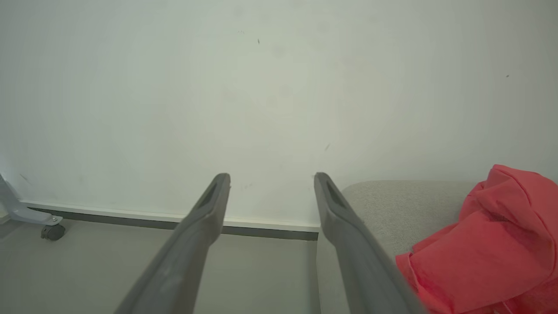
Question: Which object has the greater depth, point (93, 191) or point (469, 35)? Answer in a sentence.
Answer: It would be point (93, 191).

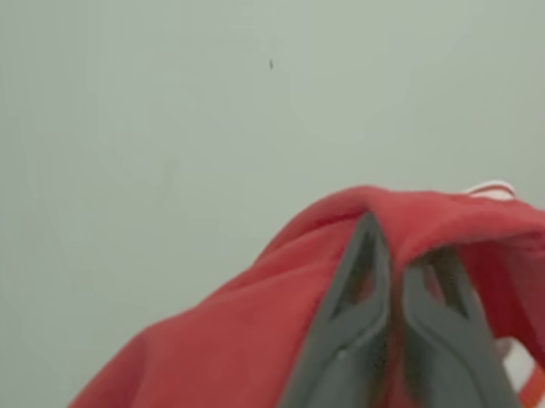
Question: Which object has the greater depth, point (375, 174) or point (65, 66)? Answer in a sentence.
Answer: It would be point (375, 174).

